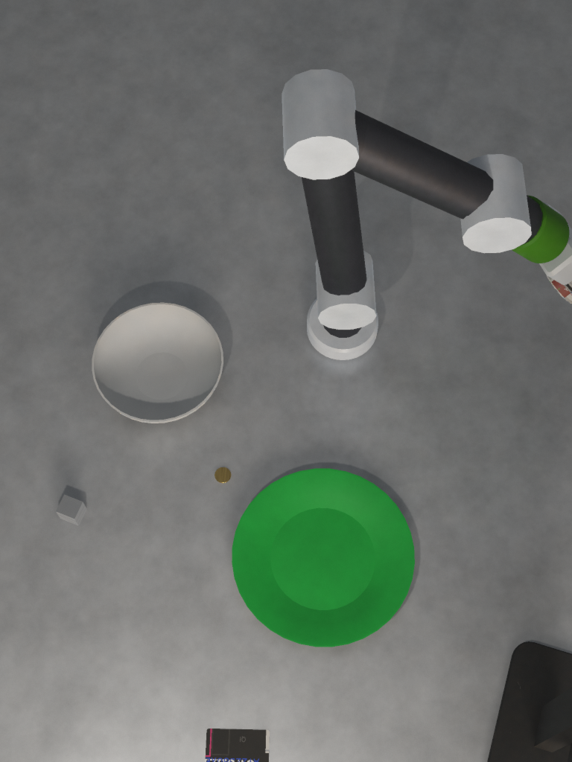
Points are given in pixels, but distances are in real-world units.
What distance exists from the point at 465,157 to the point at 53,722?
111.8 centimetres

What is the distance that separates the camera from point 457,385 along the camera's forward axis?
1743mm

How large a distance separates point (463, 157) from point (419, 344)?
364mm

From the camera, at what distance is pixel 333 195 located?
137.3 cm

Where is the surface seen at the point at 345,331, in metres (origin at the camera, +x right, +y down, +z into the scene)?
(0.090, -0.076, 1.718)

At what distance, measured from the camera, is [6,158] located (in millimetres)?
1916

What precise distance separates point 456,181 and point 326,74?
0.675ft

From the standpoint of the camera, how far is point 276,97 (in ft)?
6.45

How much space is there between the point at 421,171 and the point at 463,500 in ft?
1.82

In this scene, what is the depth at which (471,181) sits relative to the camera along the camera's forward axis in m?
1.36

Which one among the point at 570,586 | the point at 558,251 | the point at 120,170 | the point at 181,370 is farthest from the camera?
the point at 120,170

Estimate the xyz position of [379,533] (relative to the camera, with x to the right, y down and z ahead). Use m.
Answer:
(0.136, 0.222, 1.640)

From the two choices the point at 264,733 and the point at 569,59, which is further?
the point at 569,59

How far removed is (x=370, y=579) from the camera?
1.62 m

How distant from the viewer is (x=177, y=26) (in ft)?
6.66

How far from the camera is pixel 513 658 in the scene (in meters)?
1.56

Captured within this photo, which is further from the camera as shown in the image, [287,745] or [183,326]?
[183,326]
